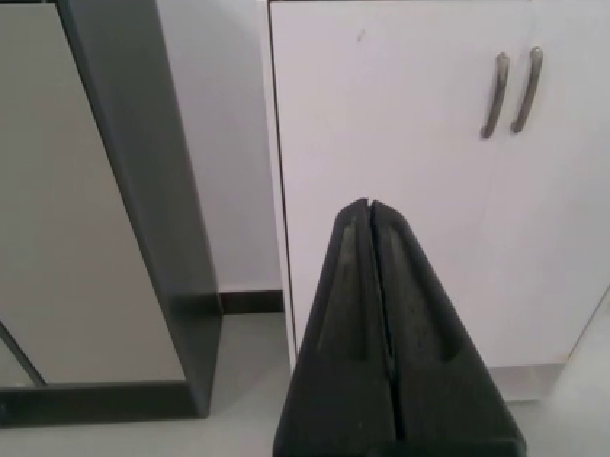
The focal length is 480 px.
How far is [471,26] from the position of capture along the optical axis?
427mm

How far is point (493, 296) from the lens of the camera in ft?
2.183

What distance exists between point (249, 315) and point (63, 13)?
0.727 m

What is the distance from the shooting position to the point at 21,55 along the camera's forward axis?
450 mm

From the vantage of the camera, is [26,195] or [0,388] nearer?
[26,195]

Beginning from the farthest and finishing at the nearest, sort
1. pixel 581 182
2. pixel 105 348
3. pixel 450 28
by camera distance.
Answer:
1. pixel 105 348
2. pixel 581 182
3. pixel 450 28

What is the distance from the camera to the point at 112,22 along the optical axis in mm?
513

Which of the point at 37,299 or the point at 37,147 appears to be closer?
the point at 37,147

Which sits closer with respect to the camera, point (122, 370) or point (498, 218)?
point (498, 218)

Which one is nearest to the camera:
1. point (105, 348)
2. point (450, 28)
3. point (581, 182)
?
point (450, 28)

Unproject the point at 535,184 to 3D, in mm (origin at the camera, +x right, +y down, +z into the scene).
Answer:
(271, -51, 541)

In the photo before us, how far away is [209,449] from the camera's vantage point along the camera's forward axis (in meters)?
0.830

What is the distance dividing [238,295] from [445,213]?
57.7cm

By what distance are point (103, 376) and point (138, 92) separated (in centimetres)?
46.0

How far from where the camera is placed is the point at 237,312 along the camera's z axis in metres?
1.052

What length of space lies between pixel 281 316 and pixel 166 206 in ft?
1.445

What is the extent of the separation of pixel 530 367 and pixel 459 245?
0.359 metres

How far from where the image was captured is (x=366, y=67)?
1.481 ft

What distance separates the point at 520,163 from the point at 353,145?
0.192 metres

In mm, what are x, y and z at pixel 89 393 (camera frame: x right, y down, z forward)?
(-371, 286, 828)

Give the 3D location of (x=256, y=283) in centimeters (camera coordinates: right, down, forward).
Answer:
(-10.1, 11.7, 100.8)

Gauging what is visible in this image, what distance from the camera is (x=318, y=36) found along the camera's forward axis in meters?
0.435

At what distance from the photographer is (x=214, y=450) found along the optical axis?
828 millimetres
